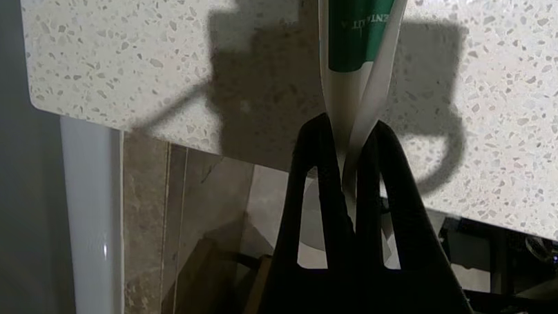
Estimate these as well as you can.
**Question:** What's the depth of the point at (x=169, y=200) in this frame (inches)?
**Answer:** ~24.9 inches

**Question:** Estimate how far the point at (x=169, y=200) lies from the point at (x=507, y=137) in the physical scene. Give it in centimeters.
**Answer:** ~50.0 centimeters

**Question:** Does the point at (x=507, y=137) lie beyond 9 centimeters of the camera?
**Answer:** Yes

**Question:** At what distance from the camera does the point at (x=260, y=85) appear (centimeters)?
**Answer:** ~22.9 centimeters

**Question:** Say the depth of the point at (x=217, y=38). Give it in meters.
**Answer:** ~0.223 meters

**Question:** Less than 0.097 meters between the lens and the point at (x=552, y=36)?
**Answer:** No

